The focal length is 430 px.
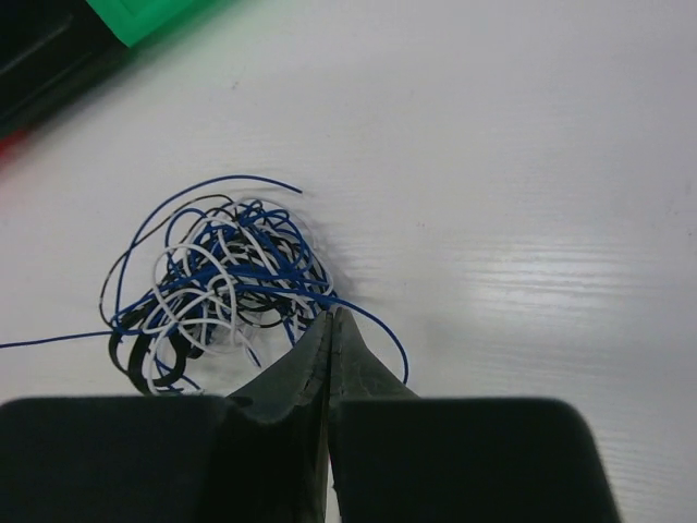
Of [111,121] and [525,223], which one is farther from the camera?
[111,121]

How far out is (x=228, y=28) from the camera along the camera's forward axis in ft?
0.891

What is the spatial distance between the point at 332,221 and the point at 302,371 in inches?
6.44

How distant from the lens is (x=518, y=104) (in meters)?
0.231

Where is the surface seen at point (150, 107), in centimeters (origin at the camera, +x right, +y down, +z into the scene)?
(-13.1, -10.3, 27.9)

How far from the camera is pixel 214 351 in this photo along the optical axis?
234 millimetres

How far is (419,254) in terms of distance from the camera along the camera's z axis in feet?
0.774

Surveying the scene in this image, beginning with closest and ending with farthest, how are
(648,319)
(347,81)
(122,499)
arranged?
(122,499) → (648,319) → (347,81)

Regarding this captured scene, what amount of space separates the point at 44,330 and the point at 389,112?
0.863ft

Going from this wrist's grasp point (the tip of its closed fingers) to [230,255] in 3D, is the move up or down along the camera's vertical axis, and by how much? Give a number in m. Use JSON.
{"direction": "up", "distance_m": 0.023}

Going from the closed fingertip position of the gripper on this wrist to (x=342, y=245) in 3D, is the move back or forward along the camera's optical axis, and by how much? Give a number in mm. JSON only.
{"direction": "forward", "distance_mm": 96}

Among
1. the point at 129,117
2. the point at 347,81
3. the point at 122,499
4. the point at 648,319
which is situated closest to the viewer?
the point at 122,499

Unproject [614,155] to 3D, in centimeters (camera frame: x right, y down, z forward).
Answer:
(13.6, -5.6, 22.0)

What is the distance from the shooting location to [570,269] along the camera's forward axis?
220 mm

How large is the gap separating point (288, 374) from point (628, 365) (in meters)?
0.196

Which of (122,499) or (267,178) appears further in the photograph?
(267,178)

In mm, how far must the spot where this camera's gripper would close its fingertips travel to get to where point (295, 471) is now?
94

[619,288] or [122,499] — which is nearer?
[122,499]

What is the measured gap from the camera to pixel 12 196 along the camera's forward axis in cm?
29.6

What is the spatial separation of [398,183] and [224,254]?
0.102 meters

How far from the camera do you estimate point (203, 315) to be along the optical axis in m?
0.205

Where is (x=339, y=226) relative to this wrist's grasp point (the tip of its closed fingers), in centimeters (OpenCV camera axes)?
(-0.1, -4.1, 9.7)

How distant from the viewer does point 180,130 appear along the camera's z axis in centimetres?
27.3

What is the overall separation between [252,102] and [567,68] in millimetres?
181

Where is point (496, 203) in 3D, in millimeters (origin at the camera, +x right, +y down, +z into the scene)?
(78, -33, 230)

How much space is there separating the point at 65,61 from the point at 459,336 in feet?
0.909

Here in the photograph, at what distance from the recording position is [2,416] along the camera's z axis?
3.4cm
